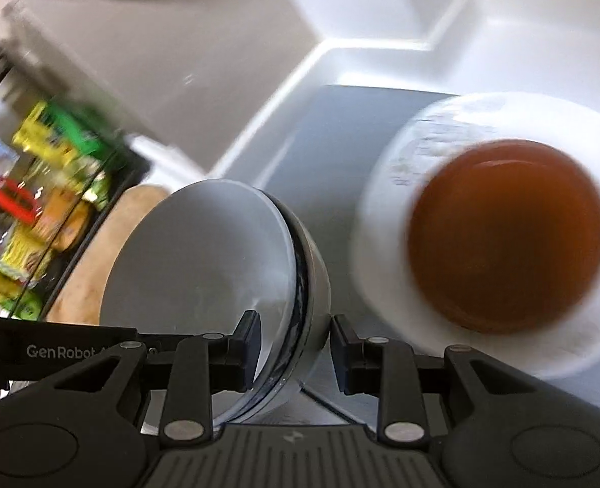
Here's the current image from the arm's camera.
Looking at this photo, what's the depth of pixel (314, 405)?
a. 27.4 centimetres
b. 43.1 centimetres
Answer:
a. 27.4 centimetres
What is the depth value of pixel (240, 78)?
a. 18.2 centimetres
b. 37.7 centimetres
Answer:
b. 37.7 centimetres
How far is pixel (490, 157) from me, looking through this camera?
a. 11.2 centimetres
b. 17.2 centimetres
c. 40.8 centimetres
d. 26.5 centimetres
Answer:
d. 26.5 centimetres
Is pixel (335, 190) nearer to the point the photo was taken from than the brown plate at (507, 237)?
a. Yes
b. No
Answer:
b. No
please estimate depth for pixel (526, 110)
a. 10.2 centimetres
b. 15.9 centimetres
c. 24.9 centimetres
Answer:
c. 24.9 centimetres
